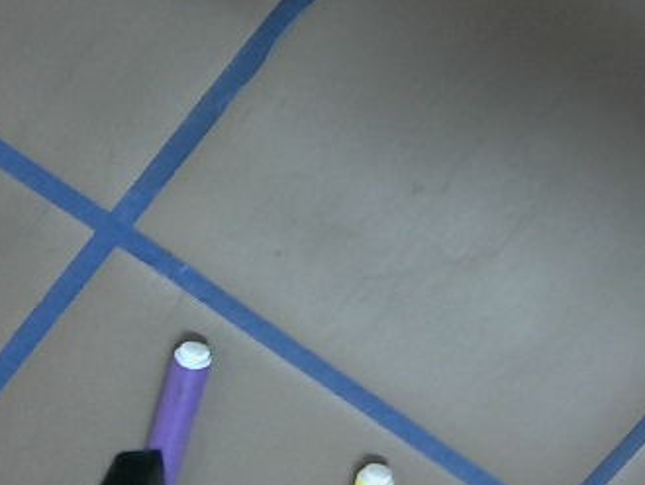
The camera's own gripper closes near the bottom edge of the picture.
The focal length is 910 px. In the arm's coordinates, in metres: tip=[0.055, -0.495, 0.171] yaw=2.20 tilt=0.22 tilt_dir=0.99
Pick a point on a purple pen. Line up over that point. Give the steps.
Purple pen: pixel (191, 362)
Going straight down, the gripper lands at: (362, 147)
Gap right in the picture ~ -0.067 m
Gap up in the picture ~ -0.082 m
Picture right, in the arm's axes = (cos(yaw), sin(yaw)) = (cos(2.20), sin(2.20)) = (-0.589, 0.808)
Picture up, in the arm's axes = (-sin(yaw), cos(yaw)) = (-0.808, -0.589)
Move = gap right * picture right + gap up * picture up = -0.067 * (-0.589, 0.808) + (-0.082) * (-0.808, -0.589) = (0.106, -0.006) m
Goal = tip + move = (0.055, -0.495) + (0.106, -0.006) = (0.161, -0.501) m
Length of the move = sqrt(0.106**2 + (-0.006)**2) = 0.106 m
Lined up to begin with (within 0.02 m)? 0.106 >= 0.02, so no
